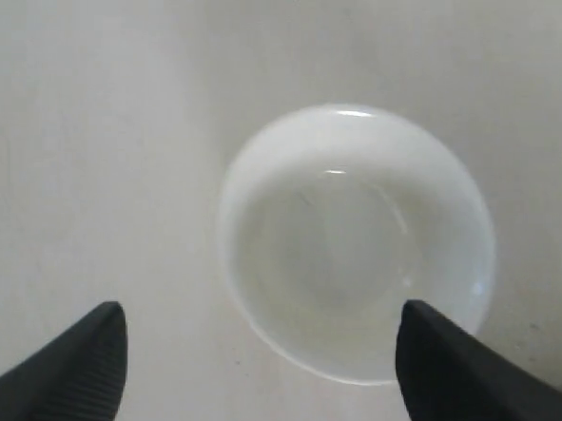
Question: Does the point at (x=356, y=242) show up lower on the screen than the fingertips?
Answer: no

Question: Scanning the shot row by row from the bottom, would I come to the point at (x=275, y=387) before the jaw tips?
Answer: yes

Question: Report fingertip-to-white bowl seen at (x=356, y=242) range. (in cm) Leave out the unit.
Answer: 15.4

